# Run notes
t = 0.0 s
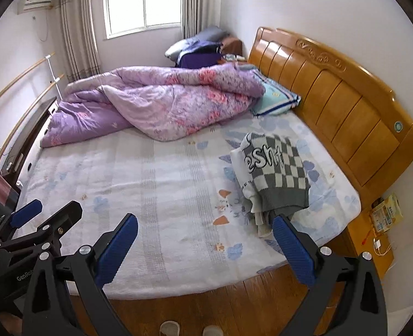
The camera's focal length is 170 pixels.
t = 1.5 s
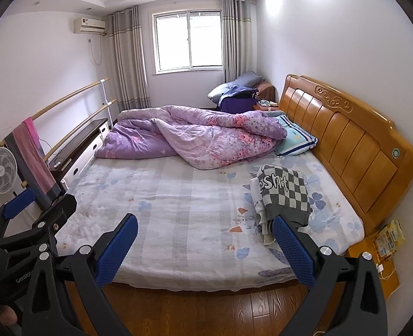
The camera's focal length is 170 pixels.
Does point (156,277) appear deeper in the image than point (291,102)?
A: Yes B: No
B

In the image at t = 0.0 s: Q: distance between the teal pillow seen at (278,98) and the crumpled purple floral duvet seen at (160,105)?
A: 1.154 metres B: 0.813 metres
B

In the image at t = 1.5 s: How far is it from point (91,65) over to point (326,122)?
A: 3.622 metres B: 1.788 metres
A

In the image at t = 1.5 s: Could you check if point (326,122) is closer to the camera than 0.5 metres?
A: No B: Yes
A

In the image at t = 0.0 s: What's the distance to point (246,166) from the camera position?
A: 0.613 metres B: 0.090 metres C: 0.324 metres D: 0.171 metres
A

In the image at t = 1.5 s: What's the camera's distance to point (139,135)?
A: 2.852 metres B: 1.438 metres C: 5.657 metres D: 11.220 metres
B

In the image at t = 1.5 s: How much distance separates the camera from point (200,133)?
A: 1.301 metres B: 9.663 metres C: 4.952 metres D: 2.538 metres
A

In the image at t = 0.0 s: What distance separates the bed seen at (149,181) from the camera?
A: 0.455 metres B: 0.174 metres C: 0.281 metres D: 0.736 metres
D

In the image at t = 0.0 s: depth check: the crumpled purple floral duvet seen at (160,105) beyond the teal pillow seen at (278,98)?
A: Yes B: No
B

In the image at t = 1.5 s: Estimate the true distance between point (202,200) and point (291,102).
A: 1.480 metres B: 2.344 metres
A

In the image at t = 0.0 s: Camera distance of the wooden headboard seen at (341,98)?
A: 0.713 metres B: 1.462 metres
A

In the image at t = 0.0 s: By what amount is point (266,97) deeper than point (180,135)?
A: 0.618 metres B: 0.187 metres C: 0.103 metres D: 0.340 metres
B

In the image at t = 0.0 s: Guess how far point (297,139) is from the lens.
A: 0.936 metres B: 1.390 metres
A

